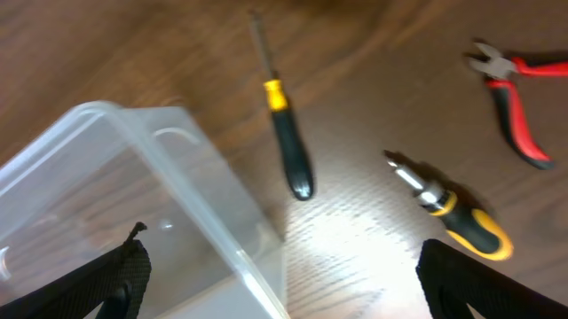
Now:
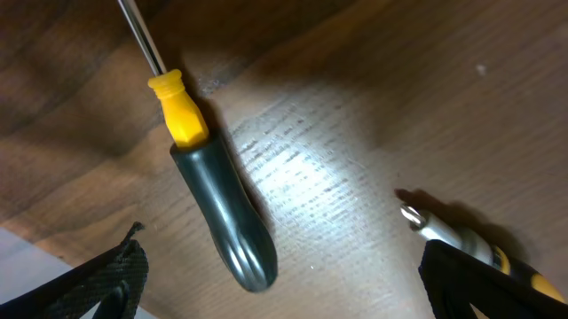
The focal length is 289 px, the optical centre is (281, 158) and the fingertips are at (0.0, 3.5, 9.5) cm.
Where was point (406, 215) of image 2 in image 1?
[389, 163]
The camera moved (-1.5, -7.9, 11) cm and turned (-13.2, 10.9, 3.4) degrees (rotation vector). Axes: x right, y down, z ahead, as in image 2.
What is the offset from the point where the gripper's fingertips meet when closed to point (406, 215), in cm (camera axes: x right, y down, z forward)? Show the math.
Match in image 1: (389, 163)
Lens distortion: small
Without the rotation = (389, 163) rotated by (13.2, -10.9, -3.4) degrees = (330, 92)
Shift in y = 92 - 215 = -123 px
Pixels from centre = 92 - 158 = -66 px
Depth = (focal length * move down - pixels from centre * move ahead) / shift = (289 * (-7.9) - (-66) * 11) / (-123) = (-2283.1 - (-726)) / (-123) = -1557.1 / (-123) = 12.7 cm
Right of the camera = (x - centre x) * depth / focal length = (406 - 281) * 12.7 / 289 = 5.5 cm
Down from the camera = (y - centre y) * depth / focal length = (215 - 158) * 12.7 / 289 = 2.5 cm
From the fingertips = (right, down, depth) - fingertips = (5.5, 2.5, 12.7) - (0.0, 3.5, 9.5) = (5.5, -1.0, 3.2) cm
Between the fingers? no
